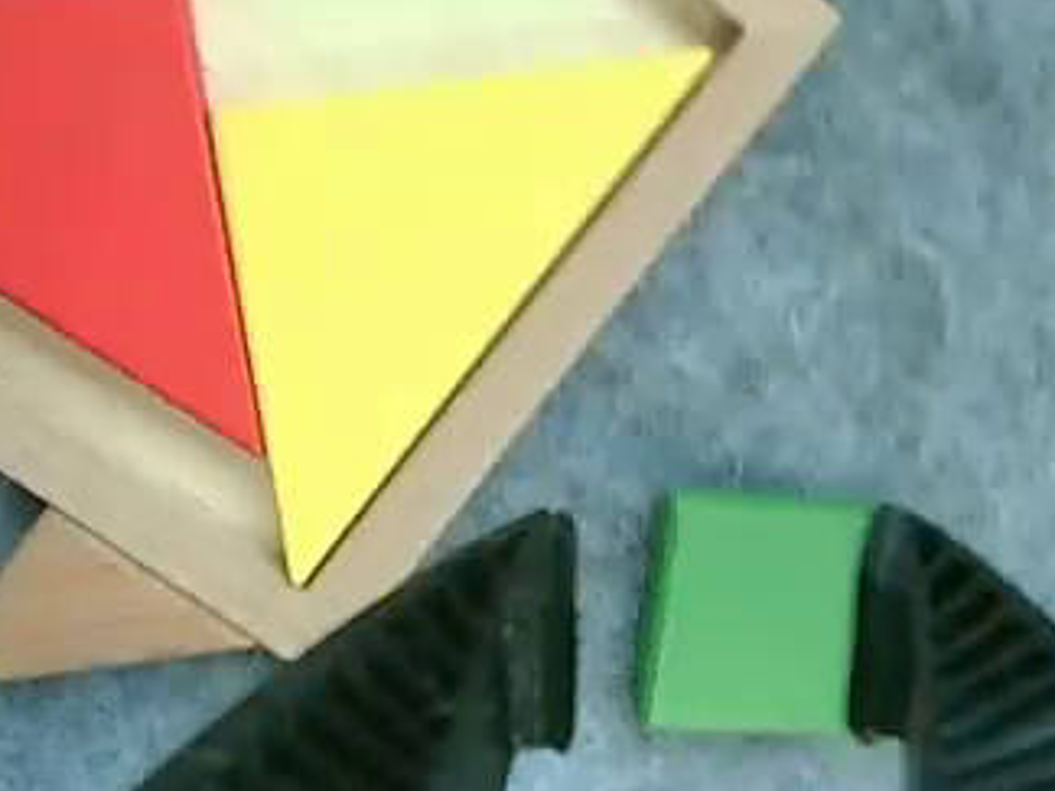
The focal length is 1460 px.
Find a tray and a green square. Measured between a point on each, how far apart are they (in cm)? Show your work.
Tray: at (776, 17), depth ≈ 20.4 cm
Green square: at (757, 623), depth ≈ 21.3 cm
Gap in the image plane ≈ 8.7 cm
Depth gap = 21.3 - 20.4 = 0.9 cm
Distance = √(gap in the image plane² + depth gap²) = √(8.7² + 0.9²) = 8.7 cm
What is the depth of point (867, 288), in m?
0.218
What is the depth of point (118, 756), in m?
0.218
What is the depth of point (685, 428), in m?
0.218
